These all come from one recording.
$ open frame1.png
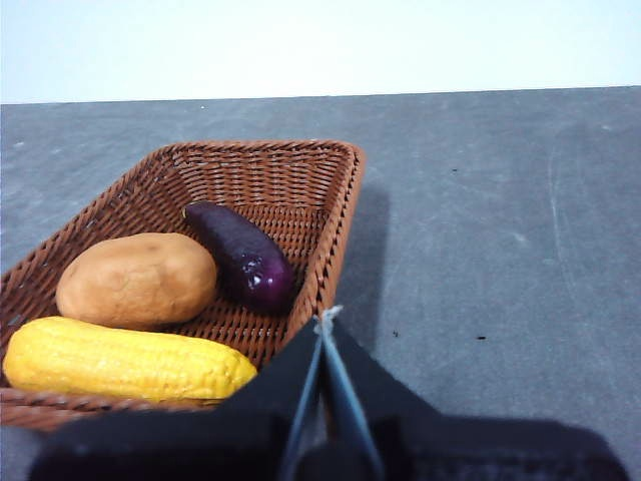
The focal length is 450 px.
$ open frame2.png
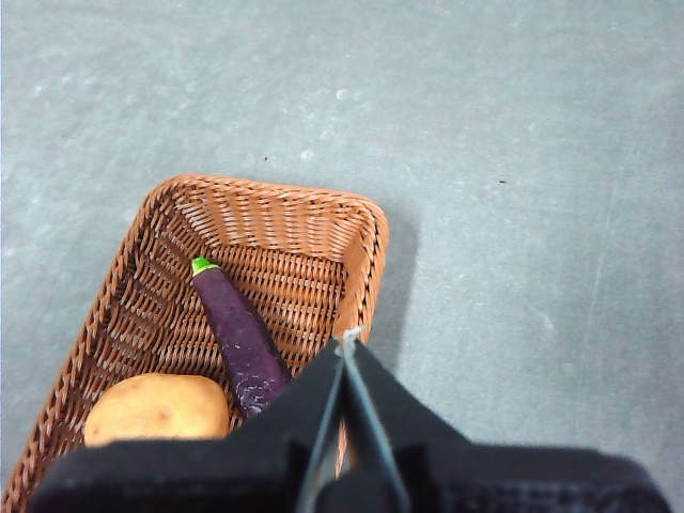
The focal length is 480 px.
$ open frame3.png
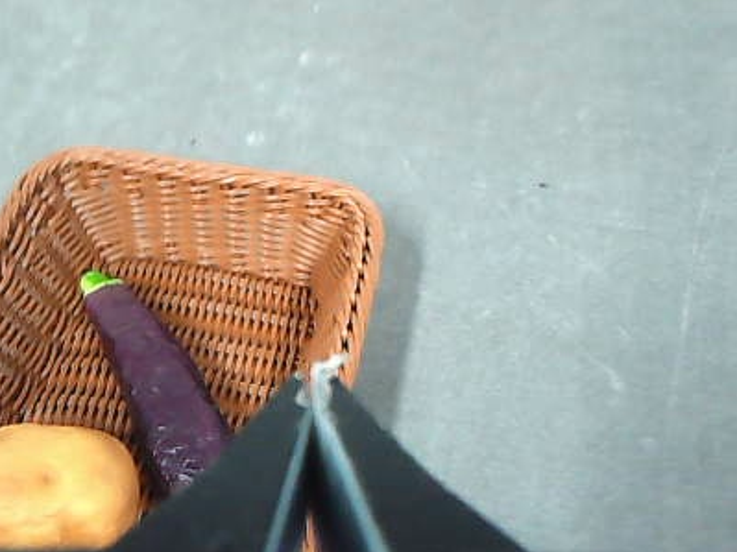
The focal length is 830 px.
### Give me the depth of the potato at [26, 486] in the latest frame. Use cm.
32.2 centimeters

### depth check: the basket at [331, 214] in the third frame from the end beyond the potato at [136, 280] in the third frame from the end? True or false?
True

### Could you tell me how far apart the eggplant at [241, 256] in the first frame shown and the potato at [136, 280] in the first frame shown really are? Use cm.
6.1 centimeters

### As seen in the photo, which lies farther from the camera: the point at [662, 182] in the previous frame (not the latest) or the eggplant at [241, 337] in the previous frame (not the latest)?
The point at [662, 182] in the previous frame (not the latest)

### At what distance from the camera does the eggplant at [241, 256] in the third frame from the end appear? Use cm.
28.0 centimeters

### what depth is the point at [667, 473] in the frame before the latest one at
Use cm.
31.5 centimeters

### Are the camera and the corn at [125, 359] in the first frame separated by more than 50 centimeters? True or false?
False

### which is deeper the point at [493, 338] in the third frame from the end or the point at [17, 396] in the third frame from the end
The point at [493, 338] in the third frame from the end

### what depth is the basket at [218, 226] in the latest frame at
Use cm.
44.2 centimeters

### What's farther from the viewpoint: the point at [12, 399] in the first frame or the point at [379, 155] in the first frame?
The point at [379, 155] in the first frame

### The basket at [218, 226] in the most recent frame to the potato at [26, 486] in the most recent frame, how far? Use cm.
17.0 centimeters

